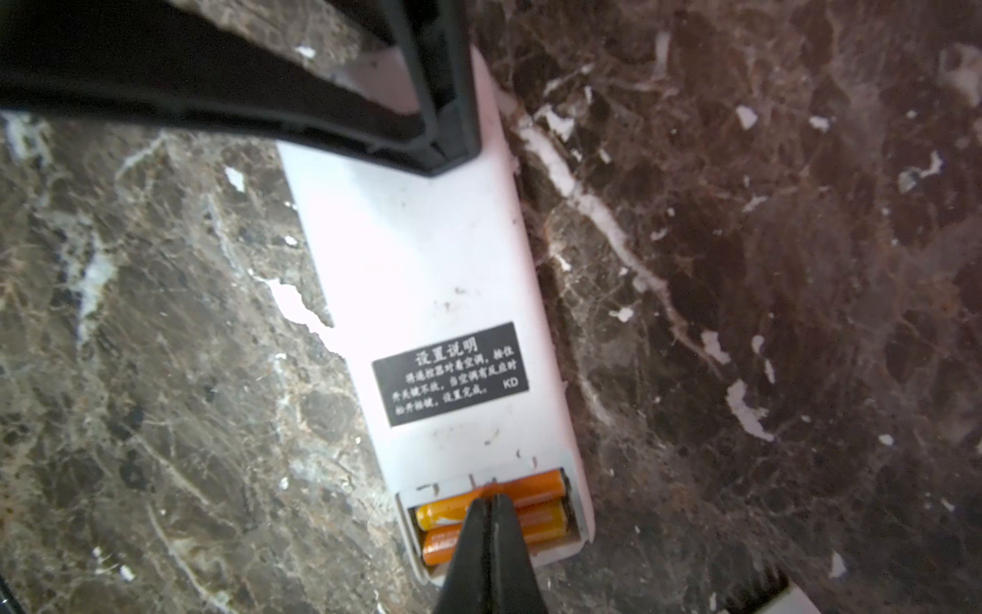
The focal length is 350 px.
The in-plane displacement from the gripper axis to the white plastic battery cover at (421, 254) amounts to 15 mm left and 63 mm up.
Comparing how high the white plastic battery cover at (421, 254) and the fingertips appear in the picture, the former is higher.
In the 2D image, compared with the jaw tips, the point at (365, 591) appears lower.
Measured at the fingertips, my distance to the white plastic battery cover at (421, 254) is 67 mm.
